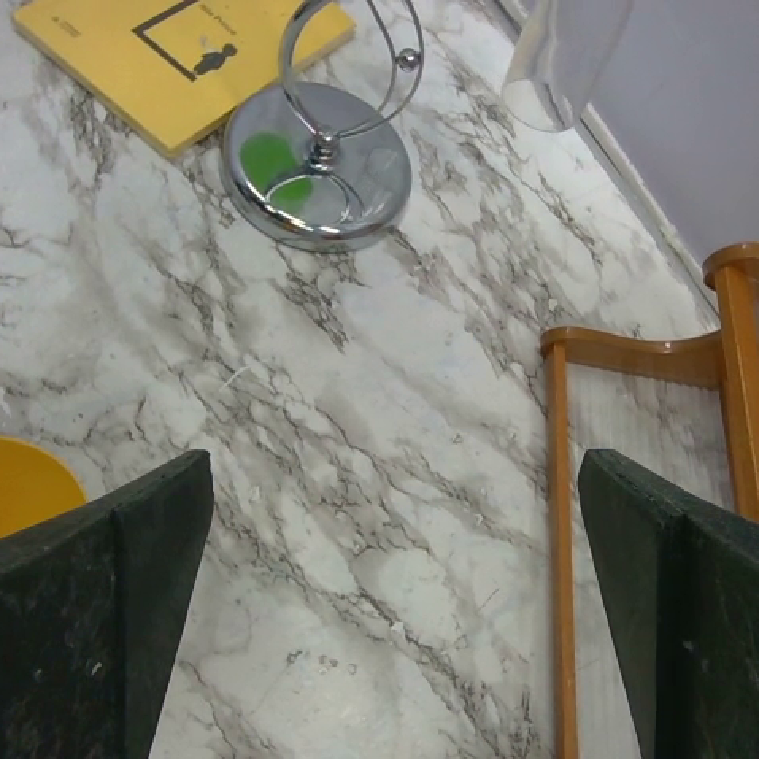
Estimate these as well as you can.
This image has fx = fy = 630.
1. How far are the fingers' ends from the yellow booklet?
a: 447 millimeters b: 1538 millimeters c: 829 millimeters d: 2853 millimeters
a
